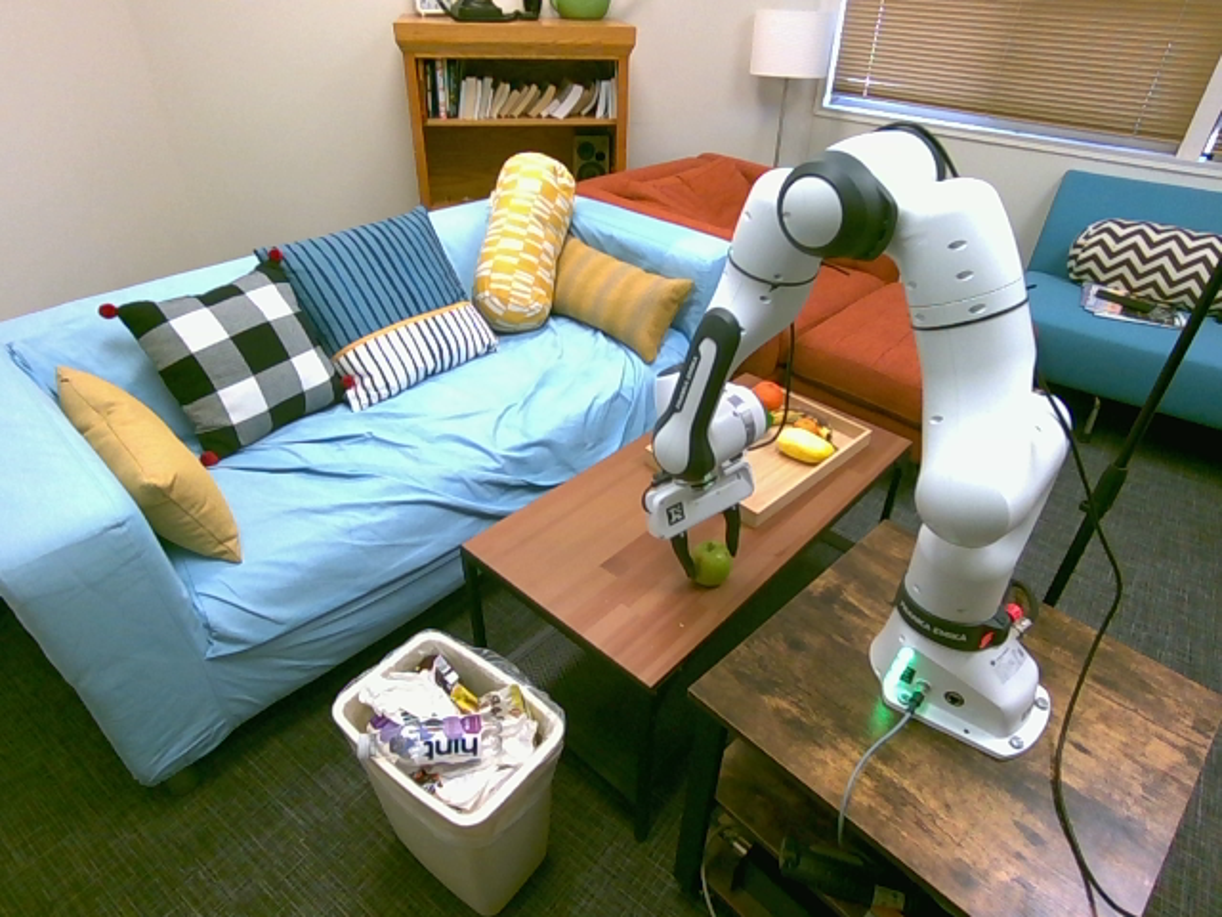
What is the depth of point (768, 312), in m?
0.92
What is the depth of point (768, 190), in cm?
85.7
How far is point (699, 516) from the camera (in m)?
1.21
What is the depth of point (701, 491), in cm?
120.3
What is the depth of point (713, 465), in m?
1.03
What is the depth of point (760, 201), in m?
0.87
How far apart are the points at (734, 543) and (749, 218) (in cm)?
57.1
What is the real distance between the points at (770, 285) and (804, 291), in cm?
4.7
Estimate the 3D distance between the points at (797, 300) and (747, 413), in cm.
19.6
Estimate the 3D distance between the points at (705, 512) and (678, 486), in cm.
7.3
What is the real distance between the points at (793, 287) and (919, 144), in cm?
19.8
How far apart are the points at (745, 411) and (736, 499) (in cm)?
22.2
